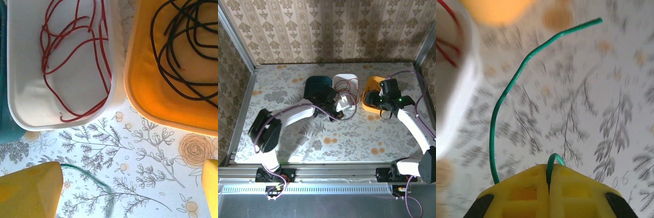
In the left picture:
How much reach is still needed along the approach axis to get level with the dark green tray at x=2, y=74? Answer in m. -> 0.193 m.
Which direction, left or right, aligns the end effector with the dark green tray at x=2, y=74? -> Left.
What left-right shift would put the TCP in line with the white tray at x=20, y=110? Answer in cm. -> 14.8 cm left.
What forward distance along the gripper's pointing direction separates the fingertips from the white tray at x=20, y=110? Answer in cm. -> 16.7 cm.
